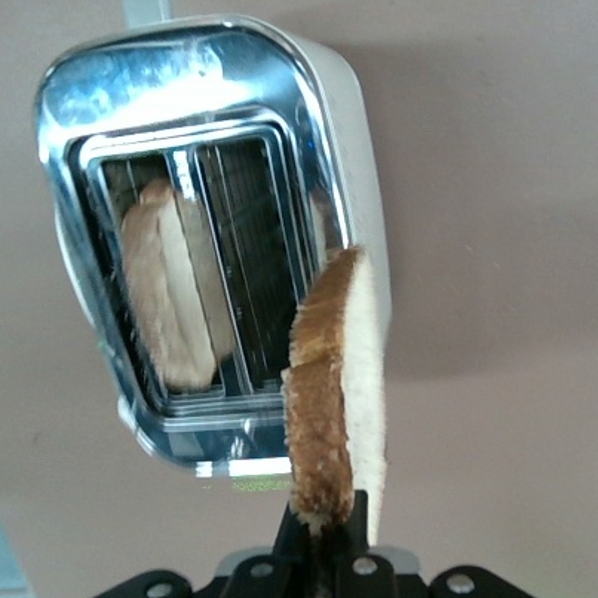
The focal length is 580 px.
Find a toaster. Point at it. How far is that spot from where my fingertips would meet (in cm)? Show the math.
Where the fingertips would meet: pixel (329, 523), depth ≈ 16.4 cm
Toaster: pixel (207, 152), depth ≈ 27.7 cm
Ahead = object depth - fingertip depth = 27.7 - 16.4 = 11.3 cm
Right of the fingertips ≈ -6.6 cm
Down from the fingertips ≈ -13.7 cm
Total distance = sqrt(ahead^2 + right^2 + down^2) = sqrt(11.3^2 + (-6.6)^2 + (-13.7)^2) = 18.9 cm
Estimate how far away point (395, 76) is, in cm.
42.7
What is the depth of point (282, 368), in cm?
32.6
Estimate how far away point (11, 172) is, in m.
0.480
